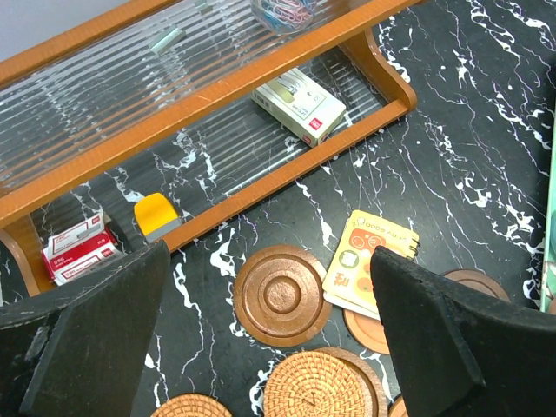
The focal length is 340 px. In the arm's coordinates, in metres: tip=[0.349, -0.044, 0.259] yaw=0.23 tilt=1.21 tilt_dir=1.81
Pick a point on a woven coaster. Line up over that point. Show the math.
Woven coaster: pixel (311, 384)
Where the gripper would land: (274, 300)
Gap right in the image ≈ 0.037 m
Gap up in the image ≈ -0.082 m
Image right, in the arm's axes = (cos(yaw), sin(yaw)) = (cos(0.23), sin(0.23)) = (0.974, 0.228)
Image up, in the arm's axes = (-sin(yaw), cos(yaw)) = (-0.228, 0.974)
Move = gap right · image right + gap up · image up = 0.037 · (0.974, 0.228) + (-0.082) · (-0.228, 0.974) = (0.055, -0.071) m
New position = tip + move = (0.349, -0.044) + (0.055, -0.071) = (0.404, -0.115) m
Distance to move = √(0.055² + (-0.071)²) = 0.090 m
Lined up before moving (within 0.02 m)? 0.090 ≥ 0.02, so no
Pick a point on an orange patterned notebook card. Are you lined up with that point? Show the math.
Orange patterned notebook card: pixel (348, 284)
Where the gripper would land: (274, 300)
Gap right in the image ≈ 0.079 m
Gap up in the image ≈ 0.015 m
Image right, in the arm's axes = (cos(yaw), sin(yaw)) = (cos(0.23), sin(0.23)) = (0.974, 0.228)
Image up, in the arm's axes = (-sin(yaw), cos(yaw)) = (-0.228, 0.974)
Move = gap right · image right + gap up · image up = 0.079 · (0.974, 0.228) + 0.015 · (-0.228, 0.974) = (0.074, 0.033) m
New position = tip + move = (0.349, -0.044) + (0.074, 0.033) = (0.423, -0.011) m
Distance to move = √(0.074² + 0.033²) = 0.081 m
Lined up (within 0.02 m)? 0.081 ≥ 0.02, so no
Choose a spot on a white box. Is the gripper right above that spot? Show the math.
White box: pixel (292, 97)
Where the gripper would land: (274, 300)
Gap right in the image ≈ 0.021 m
Gap up in the image ≈ 0.232 m
Image right, in the arm's axes = (cos(yaw), sin(yaw)) = (cos(0.23), sin(0.23)) = (0.974, 0.228)
Image up, in the arm's axes = (-sin(yaw), cos(yaw)) = (-0.228, 0.974)
Move = gap right · image right + gap up · image up = 0.021 · (0.974, 0.228) + 0.232 · (-0.228, 0.974) = (-0.032, 0.231) m
New position = tip + move = (0.349, -0.044) + (-0.032, 0.231) = (0.317, 0.187) m
Distance to move = √((-0.032)² + 0.231²) = 0.233 m
Lined up (within 0.02 m)? 0.233 ≥ 0.02, so no
